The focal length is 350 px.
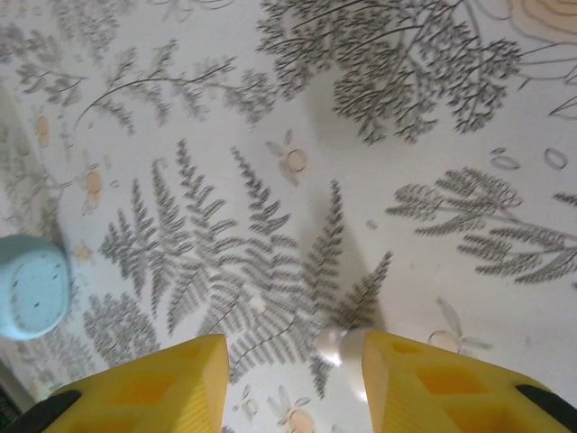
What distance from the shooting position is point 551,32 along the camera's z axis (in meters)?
0.081

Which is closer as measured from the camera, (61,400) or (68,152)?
(61,400)

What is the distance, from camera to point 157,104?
0.501 feet

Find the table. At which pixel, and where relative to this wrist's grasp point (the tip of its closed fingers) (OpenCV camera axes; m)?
(270,134), offset (-0.008, -0.064, 0.031)

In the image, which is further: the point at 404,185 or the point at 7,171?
the point at 7,171

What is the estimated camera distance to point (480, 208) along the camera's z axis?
0.093 meters

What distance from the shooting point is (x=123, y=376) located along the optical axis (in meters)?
0.069

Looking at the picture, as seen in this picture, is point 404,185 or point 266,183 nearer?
point 404,185

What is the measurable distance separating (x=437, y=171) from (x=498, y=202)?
17mm

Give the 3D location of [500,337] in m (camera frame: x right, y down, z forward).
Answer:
(0.057, 0.033, 0.095)

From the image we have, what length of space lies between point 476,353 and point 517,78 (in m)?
0.074

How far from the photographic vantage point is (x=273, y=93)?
0.399 feet

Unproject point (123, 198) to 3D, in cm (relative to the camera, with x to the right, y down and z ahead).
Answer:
(-8.3, -0.9, 17.5)

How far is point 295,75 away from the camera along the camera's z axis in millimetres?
117

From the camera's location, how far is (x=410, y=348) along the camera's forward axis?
79 millimetres

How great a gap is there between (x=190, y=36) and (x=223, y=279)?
0.322 ft

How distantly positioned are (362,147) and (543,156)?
46 millimetres

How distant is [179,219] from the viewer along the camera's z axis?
155mm
